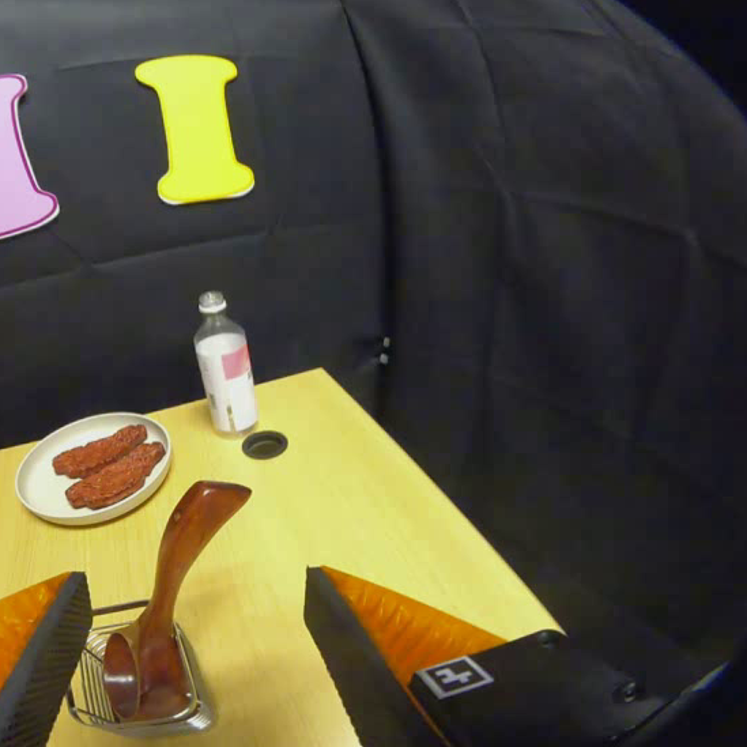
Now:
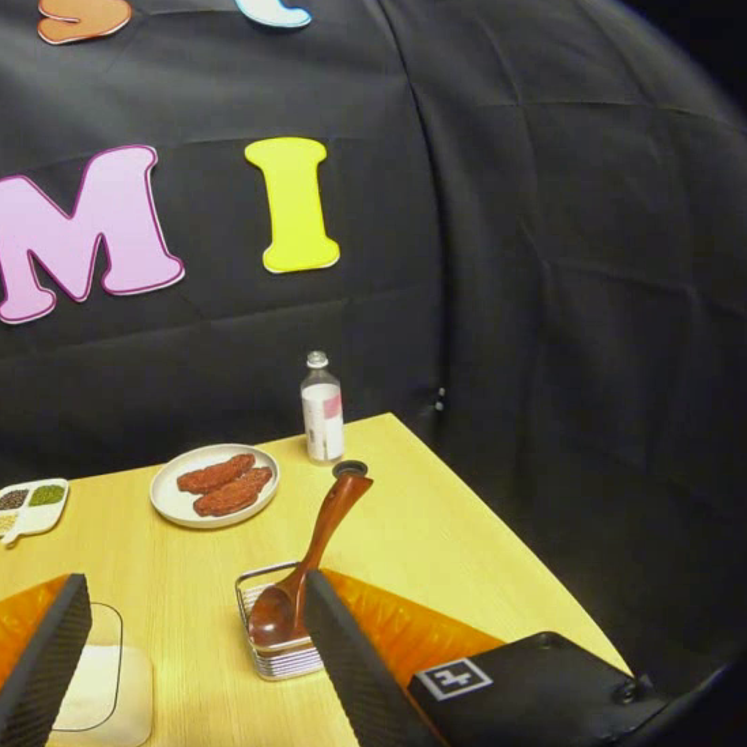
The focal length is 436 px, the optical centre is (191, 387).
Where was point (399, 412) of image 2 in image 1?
[332, 368]
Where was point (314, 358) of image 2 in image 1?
[209, 300]
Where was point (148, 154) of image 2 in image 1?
[17, 83]
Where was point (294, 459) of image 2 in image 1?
[195, 430]
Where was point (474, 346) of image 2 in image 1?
[422, 290]
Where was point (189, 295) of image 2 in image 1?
[66, 236]
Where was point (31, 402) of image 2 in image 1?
out of view
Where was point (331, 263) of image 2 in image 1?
[243, 191]
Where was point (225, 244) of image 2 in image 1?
[109, 174]
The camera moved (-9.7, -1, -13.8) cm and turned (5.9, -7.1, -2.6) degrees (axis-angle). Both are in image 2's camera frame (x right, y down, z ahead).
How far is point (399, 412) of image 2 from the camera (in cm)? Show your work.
In image 1: (332, 368)
Lens distortion: too large to triangulate
Depth by eye ~ 92.0 cm
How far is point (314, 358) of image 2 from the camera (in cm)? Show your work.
In image 1: (209, 300)
Lens distortion: too large to triangulate
Depth by eye ~ 61.0 cm
